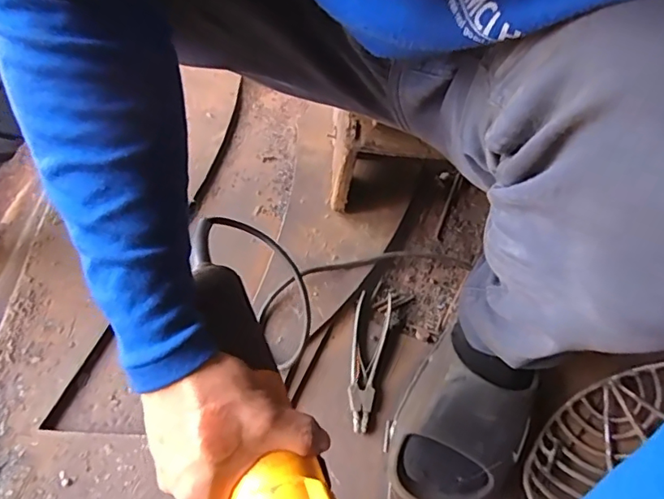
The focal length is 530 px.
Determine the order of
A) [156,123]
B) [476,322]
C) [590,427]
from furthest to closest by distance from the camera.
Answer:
[590,427]
[476,322]
[156,123]

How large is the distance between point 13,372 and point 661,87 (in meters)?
0.578

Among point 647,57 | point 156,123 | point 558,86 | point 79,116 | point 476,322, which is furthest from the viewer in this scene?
point 476,322

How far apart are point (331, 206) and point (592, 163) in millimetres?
519

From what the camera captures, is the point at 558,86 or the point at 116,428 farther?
the point at 116,428

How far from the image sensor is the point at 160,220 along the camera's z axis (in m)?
0.318

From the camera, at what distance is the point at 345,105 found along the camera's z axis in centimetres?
49.4

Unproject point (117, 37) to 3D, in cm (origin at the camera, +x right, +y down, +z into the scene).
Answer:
(-12.2, -12.0, 29.9)

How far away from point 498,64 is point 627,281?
11.4 cm

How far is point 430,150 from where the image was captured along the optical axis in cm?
58.3

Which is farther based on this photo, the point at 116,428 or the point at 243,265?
the point at 243,265

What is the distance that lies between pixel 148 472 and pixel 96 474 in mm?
47

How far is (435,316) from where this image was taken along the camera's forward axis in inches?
25.39

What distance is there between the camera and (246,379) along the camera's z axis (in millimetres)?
320

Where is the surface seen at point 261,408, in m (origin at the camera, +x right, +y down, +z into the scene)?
(-0.042, 0.095, 0.316)

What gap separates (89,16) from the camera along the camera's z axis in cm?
28.7

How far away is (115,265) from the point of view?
0.302 metres

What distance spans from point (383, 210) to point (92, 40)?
0.463 meters

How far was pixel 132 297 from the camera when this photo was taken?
30.3 centimetres

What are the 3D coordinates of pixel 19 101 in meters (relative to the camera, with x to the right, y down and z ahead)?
(-0.176, -0.083, 0.298)

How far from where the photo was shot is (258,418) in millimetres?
312

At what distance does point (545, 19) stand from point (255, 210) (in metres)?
0.532

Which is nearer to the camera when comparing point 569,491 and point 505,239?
point 505,239
